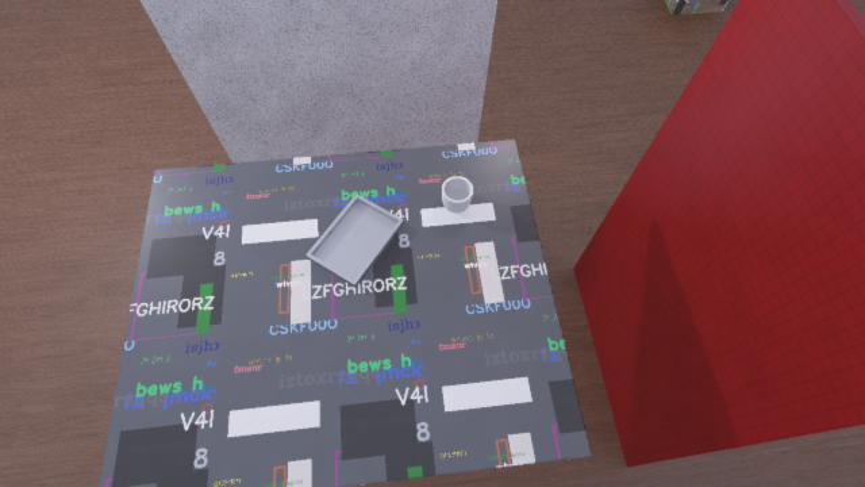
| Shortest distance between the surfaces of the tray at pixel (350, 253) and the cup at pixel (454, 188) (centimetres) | 9 |
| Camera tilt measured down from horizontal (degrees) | 62 |
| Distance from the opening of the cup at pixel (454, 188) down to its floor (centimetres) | 4 |
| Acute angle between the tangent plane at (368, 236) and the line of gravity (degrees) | 90 |
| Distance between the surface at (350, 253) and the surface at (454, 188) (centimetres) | 26 |
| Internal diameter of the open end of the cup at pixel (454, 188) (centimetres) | 5 |
